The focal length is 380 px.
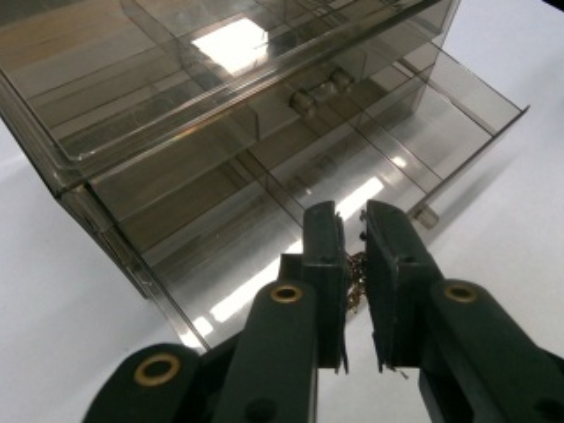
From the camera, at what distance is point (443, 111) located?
300 millimetres

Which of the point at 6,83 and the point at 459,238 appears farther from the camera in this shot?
the point at 459,238

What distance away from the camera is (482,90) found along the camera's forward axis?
23.1 centimetres

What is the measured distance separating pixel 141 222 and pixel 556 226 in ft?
0.850

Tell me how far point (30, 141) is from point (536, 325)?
262 mm

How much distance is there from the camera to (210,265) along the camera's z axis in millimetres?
228

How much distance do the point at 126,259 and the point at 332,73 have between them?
0.418 feet

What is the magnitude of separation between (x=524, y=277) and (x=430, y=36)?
0.161 meters

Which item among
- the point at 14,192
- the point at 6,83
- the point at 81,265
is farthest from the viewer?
the point at 14,192

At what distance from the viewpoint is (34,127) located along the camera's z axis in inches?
5.66

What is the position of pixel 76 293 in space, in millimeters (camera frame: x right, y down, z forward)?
(-112, 45, 219)

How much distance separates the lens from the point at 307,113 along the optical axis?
0.175 m

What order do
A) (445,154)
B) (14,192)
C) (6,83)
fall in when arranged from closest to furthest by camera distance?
(6,83) < (14,192) < (445,154)

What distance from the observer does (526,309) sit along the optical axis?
0.216 metres

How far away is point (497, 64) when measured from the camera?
33.3 centimetres

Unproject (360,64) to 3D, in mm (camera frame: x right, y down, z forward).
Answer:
(41, -76, 195)

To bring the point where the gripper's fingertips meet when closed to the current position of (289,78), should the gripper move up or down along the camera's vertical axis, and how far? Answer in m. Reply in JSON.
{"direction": "up", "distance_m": 0.065}

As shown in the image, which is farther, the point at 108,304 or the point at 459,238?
the point at 459,238

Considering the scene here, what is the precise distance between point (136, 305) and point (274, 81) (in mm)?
141

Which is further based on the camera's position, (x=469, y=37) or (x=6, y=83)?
(x=469, y=37)

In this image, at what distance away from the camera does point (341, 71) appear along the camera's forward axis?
182 millimetres

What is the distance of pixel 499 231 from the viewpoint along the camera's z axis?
0.798 feet

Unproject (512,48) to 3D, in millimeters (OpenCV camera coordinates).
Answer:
(219, -156, 346)

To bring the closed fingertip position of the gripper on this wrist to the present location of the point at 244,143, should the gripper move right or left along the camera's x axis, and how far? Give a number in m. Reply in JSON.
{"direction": "left", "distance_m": 0.036}

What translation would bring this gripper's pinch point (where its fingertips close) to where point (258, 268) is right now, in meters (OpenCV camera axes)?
(-0.032, 0.026, 0.114)

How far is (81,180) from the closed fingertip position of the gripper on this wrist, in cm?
8.9

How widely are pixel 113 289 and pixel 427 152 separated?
227 millimetres
